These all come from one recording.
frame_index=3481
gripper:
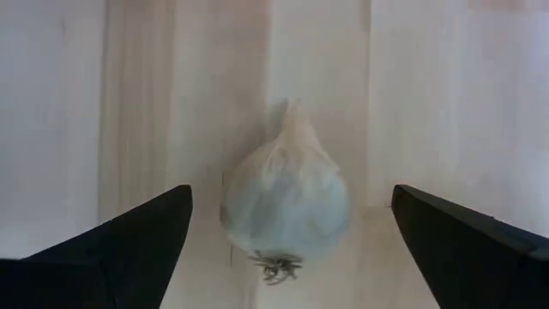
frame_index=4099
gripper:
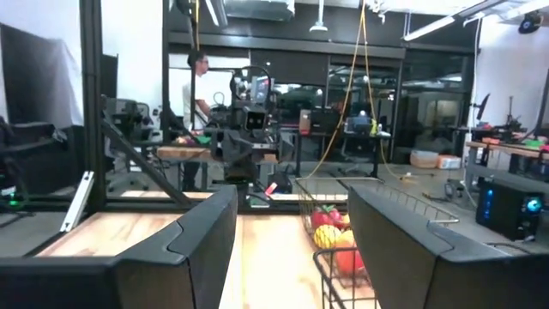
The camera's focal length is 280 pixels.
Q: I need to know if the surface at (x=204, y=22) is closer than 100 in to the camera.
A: nope
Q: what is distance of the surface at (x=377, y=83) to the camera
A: 149.3 in
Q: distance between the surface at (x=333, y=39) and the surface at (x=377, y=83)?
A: 34.0 in
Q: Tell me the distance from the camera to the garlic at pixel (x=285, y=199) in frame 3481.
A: 3.3 in
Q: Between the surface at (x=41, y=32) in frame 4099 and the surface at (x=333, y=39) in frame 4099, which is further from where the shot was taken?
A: the surface at (x=333, y=39) in frame 4099
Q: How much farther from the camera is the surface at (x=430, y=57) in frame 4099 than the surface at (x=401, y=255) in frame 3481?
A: 147.9 in
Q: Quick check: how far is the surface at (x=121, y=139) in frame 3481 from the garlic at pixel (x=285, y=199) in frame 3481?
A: 3.5 in
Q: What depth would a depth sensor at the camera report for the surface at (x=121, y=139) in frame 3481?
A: 5.0 in
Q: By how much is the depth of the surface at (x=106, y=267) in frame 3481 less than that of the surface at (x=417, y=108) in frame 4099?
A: 156.8 in
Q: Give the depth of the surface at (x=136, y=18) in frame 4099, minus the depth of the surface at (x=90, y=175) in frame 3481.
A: 98.6 in
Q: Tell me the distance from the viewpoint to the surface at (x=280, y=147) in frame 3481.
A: 3.7 in
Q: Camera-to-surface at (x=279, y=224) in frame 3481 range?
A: 3.3 in
